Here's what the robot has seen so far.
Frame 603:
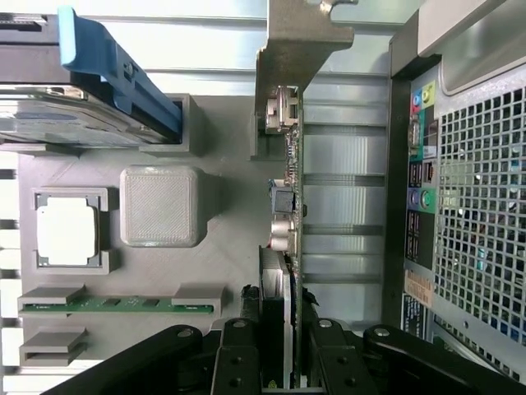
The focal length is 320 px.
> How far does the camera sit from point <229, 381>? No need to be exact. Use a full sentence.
From where the picture was taken, point <229, 381> is about 0.08 m away.
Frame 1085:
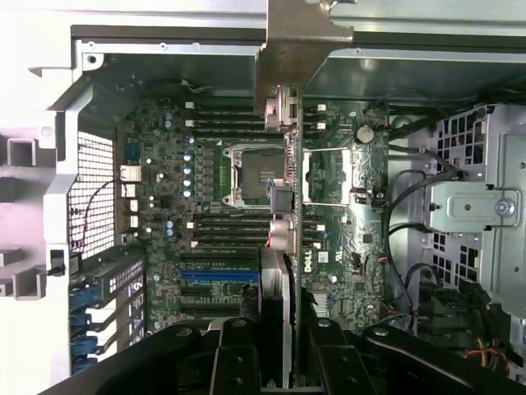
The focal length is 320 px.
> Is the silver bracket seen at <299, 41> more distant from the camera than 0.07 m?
yep
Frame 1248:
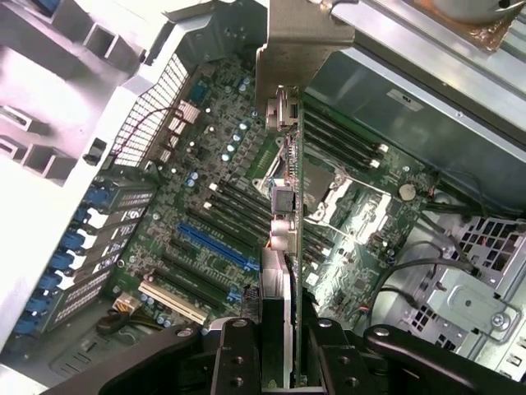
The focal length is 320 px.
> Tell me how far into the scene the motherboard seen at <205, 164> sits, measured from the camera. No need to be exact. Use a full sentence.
In camera coordinates, the motherboard seen at <205, 164> has a depth of 0.38 m.
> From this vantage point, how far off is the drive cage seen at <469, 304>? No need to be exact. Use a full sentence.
The camera is separated from the drive cage seen at <469, 304> by 0.31 m.
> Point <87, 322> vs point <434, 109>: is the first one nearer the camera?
nope
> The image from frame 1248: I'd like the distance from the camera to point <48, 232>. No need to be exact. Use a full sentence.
Point <48, 232> lies at roughly 0.23 m from the camera.
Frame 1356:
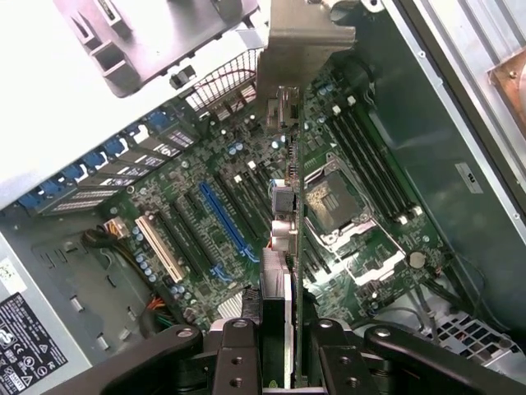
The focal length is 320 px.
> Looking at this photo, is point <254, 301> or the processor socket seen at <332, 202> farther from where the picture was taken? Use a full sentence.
Of point <254, 301> and the processor socket seen at <332, 202>, the camera is farther from the processor socket seen at <332, 202>.
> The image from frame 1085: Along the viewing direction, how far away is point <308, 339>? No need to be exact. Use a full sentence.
The camera is separated from point <308, 339> by 0.11 m.
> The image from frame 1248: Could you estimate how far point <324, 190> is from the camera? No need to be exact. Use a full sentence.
Measured from the camera, point <324, 190> is 0.38 m away.
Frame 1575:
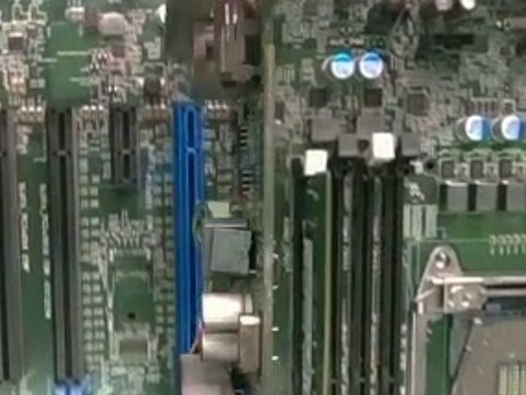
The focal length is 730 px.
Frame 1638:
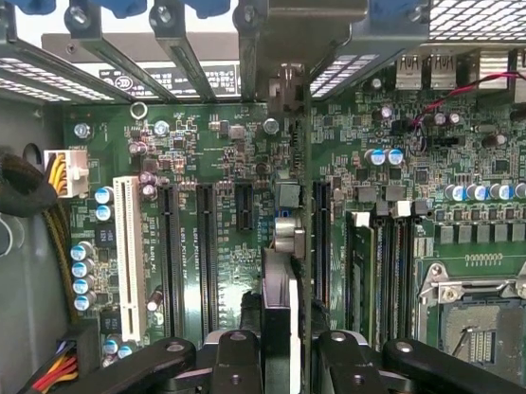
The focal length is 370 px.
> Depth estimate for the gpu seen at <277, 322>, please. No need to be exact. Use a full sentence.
From the viewpoint of this photo, the gpu seen at <277, 322> is 0.11 m away.
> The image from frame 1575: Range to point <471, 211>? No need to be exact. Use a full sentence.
The distance between the lens and point <471, 211> is 0.26 m.
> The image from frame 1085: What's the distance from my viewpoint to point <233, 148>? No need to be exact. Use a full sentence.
From the lens, point <233, 148> is about 0.37 m away.
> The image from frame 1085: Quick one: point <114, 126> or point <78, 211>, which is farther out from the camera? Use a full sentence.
Comparing point <114, 126> and point <78, 211>, the more distant object is point <114, 126>.
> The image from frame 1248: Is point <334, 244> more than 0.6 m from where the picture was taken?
nope
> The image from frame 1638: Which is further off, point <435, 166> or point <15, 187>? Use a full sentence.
Between point <435, 166> and point <15, 187>, the more distant from the lens is point <435, 166>.
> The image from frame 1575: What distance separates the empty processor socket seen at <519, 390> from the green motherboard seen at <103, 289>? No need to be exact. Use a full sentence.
The Euclidean distance from the empty processor socket seen at <519, 390> to the green motherboard seen at <103, 289> measures 0.15 m.
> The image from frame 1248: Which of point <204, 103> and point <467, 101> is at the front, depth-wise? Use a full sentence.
Between point <204, 103> and point <467, 101>, the one that comes first in depth is point <467, 101>.
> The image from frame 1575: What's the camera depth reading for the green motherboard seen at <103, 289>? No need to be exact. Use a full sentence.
The green motherboard seen at <103, 289> has a depth from the camera of 0.24 m.
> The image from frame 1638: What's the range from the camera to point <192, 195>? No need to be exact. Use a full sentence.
The camera is separated from point <192, 195> by 0.20 m.
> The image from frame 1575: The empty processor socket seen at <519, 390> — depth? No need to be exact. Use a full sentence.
The empty processor socket seen at <519, 390> is at a depth of 0.26 m.
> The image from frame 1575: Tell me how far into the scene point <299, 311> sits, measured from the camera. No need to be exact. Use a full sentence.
Point <299, 311> sits 0.25 m from the camera.
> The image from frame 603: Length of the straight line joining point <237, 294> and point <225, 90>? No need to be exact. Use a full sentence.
As the crow flies, point <237, 294> to point <225, 90> is 0.16 m.
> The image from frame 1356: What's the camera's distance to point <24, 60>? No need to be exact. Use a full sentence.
The range from the camera to point <24, 60> is 0.39 m.
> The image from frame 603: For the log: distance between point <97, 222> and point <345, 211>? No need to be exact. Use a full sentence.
Point <345, 211> lies at a distance from point <97, 222> of about 0.19 m.
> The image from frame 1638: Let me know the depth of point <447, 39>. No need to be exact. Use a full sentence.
Point <447, 39> sits 0.16 m from the camera.
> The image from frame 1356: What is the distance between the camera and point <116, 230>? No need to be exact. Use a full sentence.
Point <116, 230> sits 0.35 m from the camera.
